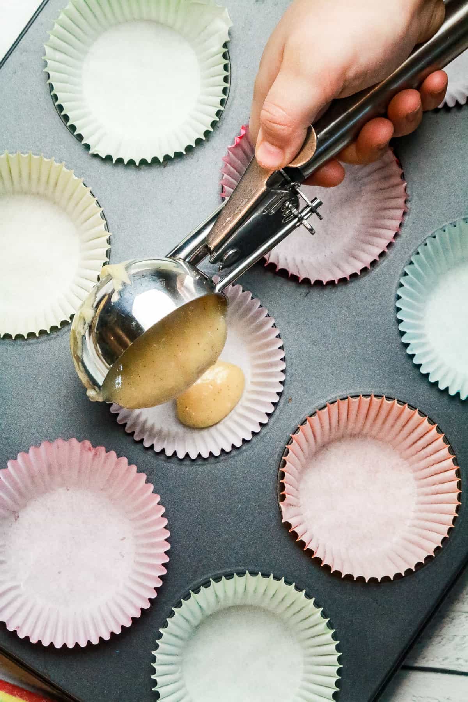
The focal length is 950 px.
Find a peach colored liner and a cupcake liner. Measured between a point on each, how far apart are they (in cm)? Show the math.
Peach colored liner: pixel (370, 486), depth ≈ 36.1 cm
Cupcake liner: pixel (342, 221), depth ≈ 36.8 cm
Difference in the image plane ≈ 10.2 cm
Depth difference = 36.8 − 36.1 = 0.7 cm
Total distance = √(difference in the image plane² + depth difference²) = √(10.2² + 0.7²) = 10.2 cm
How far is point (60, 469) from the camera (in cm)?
34.7
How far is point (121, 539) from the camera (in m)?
0.350
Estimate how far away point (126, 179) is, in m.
0.362
